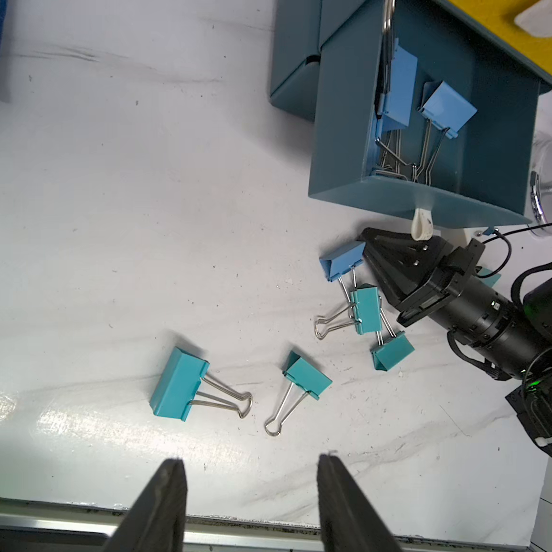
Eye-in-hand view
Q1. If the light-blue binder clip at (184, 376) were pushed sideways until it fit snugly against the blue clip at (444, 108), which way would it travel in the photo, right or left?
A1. Right

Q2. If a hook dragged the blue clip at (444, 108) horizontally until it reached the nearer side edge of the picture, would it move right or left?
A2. Right

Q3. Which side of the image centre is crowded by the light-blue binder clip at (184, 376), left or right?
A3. Left

